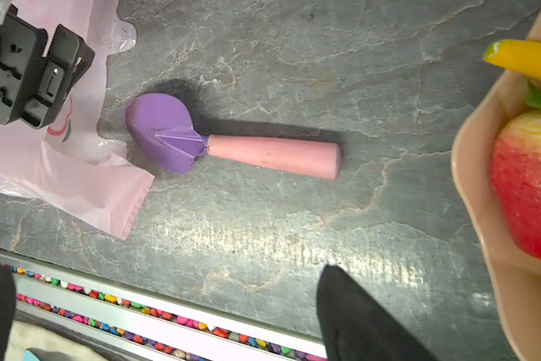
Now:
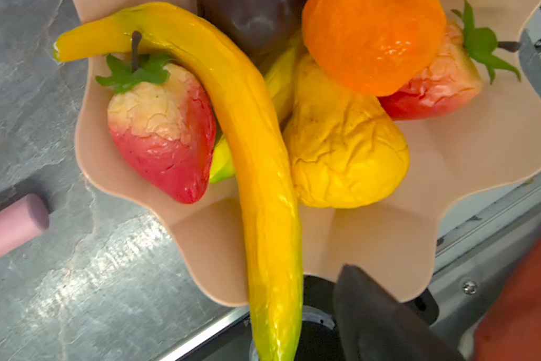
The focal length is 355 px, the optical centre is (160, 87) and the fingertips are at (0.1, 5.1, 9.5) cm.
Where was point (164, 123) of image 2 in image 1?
out of view
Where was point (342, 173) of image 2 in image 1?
out of view
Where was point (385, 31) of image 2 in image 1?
out of view
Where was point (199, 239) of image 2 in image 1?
[520, 295]
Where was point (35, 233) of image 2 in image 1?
[326, 176]
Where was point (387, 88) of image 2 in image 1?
out of view
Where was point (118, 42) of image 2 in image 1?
out of view
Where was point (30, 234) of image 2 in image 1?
[323, 174]
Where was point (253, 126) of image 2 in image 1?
out of view
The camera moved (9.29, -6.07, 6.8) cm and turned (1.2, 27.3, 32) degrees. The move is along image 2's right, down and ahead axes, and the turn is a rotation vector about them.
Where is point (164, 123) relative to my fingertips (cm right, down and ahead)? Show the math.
Same point in image 1: out of view, so can't triangulate
Estimated depth ≈ 16.6 cm
Right of the camera = (x − centre x) × depth ÷ focal length = (164 − 160) × 16.6 ÷ 355 = 0.2 cm
Down from the camera = (y − centre y) × depth ÷ focal length = (123 − 87) × 16.6 ÷ 355 = 1.7 cm
Offset = (right, down, depth) − fingertips = (0.2, 1.7, 16.6) − (0.1, 5.1, 9.5) = (0.1, -3.4, 7.1) cm
Would closing now pinch that exact spot? no
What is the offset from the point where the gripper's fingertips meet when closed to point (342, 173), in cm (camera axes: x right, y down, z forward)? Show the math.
Same point in image 1: out of view, so can't triangulate
Estimated depth ≈ 16.9 cm
Right of the camera ≈ 8.7 cm
Down from the camera ≈ 3.8 cm
Offset = (right, down, depth) − fingertips = (8.7, 3.8, 16.9) − (0.1, 5.1, 9.5) = (8.6, -1.3, 7.4) cm
Would closing now pinch that exact spot? no
